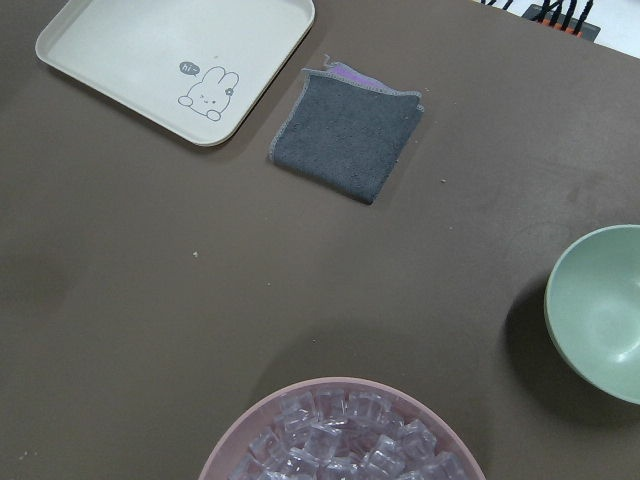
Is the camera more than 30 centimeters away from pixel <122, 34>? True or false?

True

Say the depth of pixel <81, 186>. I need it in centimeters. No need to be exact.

Roughly 51 centimeters

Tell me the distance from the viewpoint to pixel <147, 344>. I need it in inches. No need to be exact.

Roughly 17 inches

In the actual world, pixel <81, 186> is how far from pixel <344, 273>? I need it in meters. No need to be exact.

Roughly 0.31 meters

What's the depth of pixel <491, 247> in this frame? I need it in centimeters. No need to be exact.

Roughly 43 centimeters

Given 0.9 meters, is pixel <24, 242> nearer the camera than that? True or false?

True

